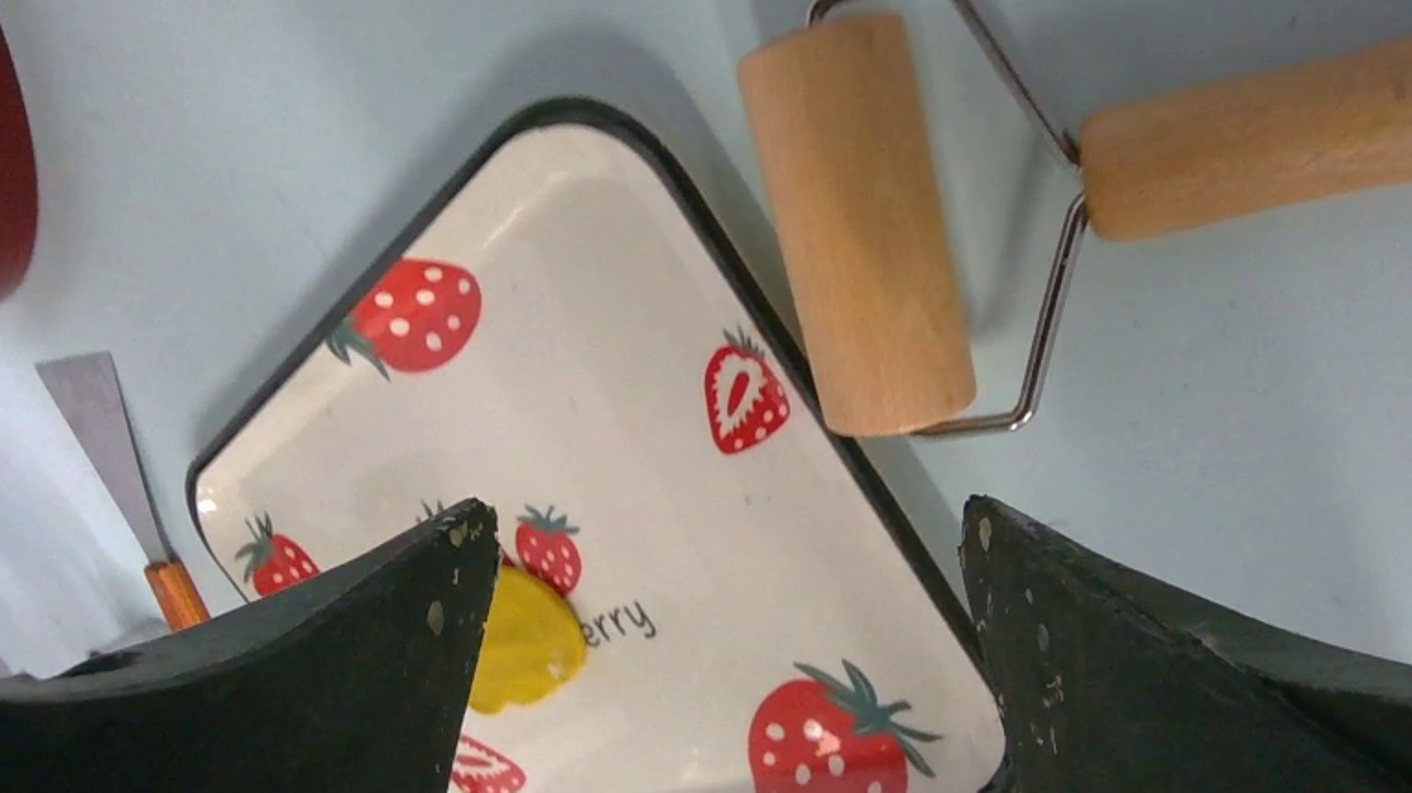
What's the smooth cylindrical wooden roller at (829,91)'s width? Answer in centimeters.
3.7 cm.
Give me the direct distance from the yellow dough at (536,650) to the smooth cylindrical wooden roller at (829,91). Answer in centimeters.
26.0 cm.
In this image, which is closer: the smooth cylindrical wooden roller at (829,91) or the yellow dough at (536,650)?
The smooth cylindrical wooden roller.
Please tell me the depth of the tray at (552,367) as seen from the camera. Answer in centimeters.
27.9 cm.
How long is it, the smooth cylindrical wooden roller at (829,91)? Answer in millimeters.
92 mm.
